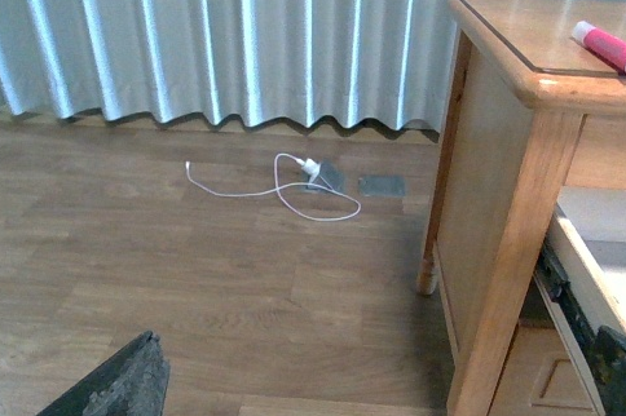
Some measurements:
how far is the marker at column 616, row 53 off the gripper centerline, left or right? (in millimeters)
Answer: right 205
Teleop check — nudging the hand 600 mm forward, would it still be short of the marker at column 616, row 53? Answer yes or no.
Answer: No.
